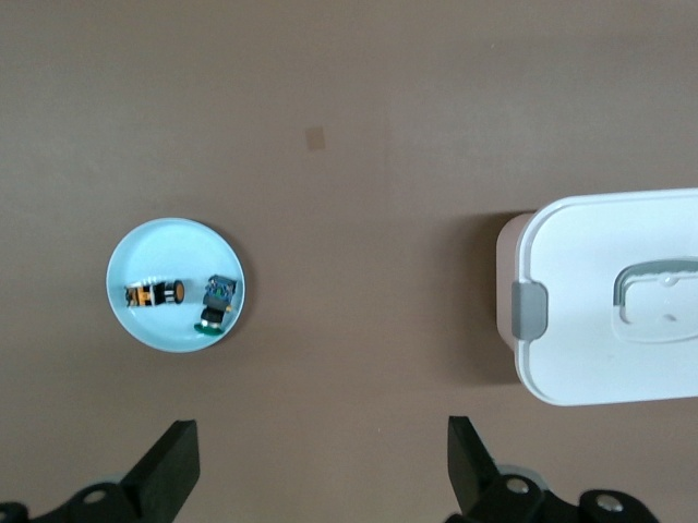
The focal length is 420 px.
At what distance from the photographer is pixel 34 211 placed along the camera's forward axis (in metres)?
0.565

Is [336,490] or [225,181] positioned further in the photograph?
[336,490]

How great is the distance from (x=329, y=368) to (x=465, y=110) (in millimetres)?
405

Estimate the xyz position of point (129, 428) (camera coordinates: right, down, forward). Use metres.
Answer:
(-0.330, 0.240, 0.619)

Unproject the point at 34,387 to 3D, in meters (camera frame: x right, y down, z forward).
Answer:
(-0.460, 0.175, 0.604)

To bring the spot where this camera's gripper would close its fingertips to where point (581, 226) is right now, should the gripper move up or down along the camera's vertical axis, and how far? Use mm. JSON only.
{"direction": "up", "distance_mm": 104}

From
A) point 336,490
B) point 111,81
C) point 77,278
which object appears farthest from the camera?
point 336,490

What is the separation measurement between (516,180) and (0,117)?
2.255ft

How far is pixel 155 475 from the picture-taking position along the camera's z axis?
117mm

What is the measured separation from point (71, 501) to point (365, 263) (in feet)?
1.640

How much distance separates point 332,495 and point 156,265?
1.420ft

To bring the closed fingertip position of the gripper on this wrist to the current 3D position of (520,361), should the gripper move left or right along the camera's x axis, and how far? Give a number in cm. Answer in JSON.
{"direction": "right", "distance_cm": 19.6}

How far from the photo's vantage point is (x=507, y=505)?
3.80 inches

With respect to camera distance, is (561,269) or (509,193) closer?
(561,269)

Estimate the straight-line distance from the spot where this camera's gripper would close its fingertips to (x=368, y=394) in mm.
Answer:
477

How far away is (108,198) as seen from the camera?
566 mm

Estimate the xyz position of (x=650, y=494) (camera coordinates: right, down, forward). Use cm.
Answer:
(47.2, 36.1, 66.5)

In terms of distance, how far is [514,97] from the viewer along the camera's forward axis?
562 mm

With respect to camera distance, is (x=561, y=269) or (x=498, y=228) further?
(x=498, y=228)

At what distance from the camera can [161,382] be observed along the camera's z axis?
0.610 metres

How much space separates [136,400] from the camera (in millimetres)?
613

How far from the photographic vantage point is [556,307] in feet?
1.479

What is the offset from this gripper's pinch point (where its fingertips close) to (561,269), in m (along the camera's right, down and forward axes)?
(0.231, -0.059, 0.280)

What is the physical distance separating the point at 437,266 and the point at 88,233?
0.483 meters

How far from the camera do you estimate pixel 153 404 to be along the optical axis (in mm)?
615

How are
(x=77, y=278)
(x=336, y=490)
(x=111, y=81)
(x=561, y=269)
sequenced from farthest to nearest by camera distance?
(x=336, y=490)
(x=77, y=278)
(x=111, y=81)
(x=561, y=269)

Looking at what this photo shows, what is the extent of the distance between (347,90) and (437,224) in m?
0.216
